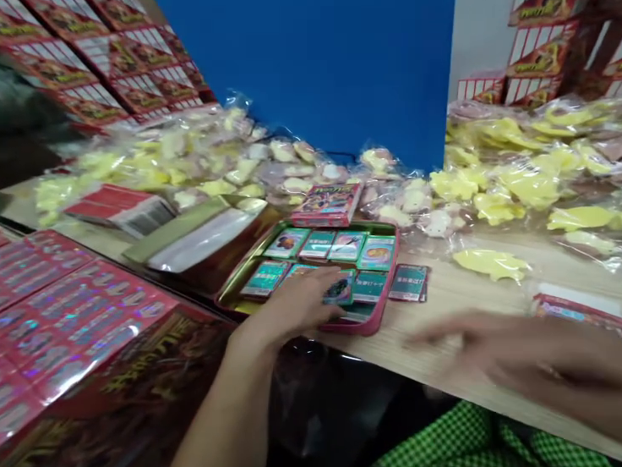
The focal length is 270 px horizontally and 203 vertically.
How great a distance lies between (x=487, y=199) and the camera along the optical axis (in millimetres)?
446

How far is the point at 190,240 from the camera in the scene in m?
0.651

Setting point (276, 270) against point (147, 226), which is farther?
point (147, 226)

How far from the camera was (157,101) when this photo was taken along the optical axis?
4.801 feet

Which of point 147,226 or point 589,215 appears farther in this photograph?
point 147,226

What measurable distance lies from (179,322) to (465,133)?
0.687 metres

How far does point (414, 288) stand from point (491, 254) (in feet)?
0.489

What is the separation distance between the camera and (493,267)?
1.209 feet

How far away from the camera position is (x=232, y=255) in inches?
22.09

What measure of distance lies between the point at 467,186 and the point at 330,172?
339mm

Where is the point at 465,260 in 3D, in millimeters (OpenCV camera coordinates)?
(255, 60, 393)

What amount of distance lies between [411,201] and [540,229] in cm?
25.6

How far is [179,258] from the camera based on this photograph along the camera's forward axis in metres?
0.589

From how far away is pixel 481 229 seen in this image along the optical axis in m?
0.459

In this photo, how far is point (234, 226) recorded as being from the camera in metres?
0.663

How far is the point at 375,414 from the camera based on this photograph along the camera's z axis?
438 mm

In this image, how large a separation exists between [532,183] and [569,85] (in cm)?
89.5

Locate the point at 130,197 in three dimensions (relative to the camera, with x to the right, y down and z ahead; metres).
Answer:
(-0.357, -0.099, 0.662)

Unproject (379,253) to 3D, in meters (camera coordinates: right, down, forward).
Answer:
(0.121, 0.046, 0.453)

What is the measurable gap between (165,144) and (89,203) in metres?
0.243
